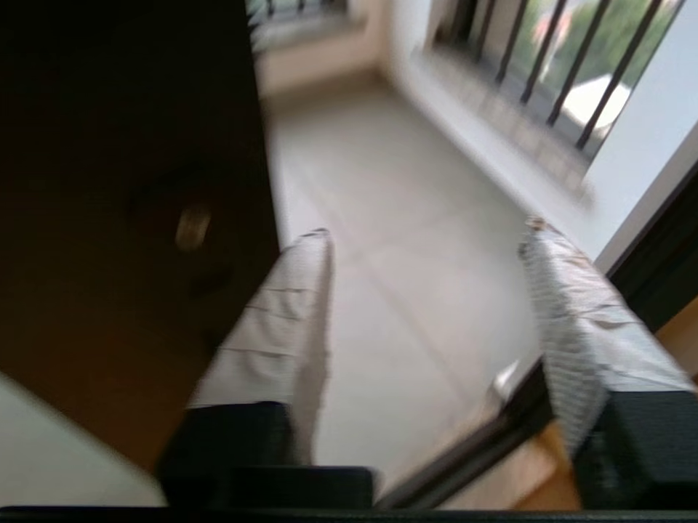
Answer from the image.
Operator: Tell me the distance from the viewpoint to the spot at pixel (542, 412). Answer in metres. Round it.
Robot: 1.0 metres.
Operator: Ranking the spot at pixel (655, 161) and the spot at pixel (478, 127) by distance from the camera, which comes out farther?
Robot: The spot at pixel (478, 127).
Operator: If you stretched a string from the spot at pixel (488, 398) straight to the spot at pixel (655, 161), how long would it be in metres? Round it.
Robot: 0.7 metres.
Operator: I need to know: is the spot at pixel (611, 56) nearer the camera than the spot at pixel (422, 219) is? (Y/N)
Robot: Y.
